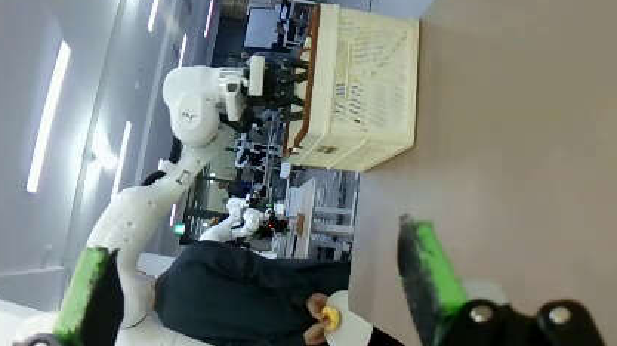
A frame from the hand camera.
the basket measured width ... 19.5 centimetres
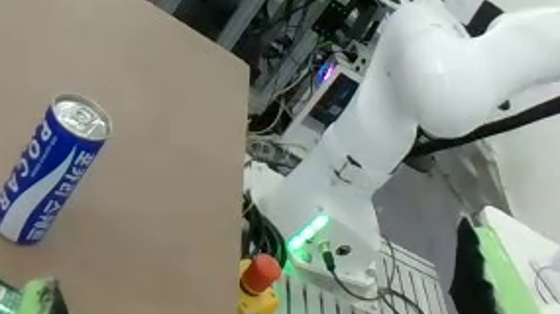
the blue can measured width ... 4.8 centimetres
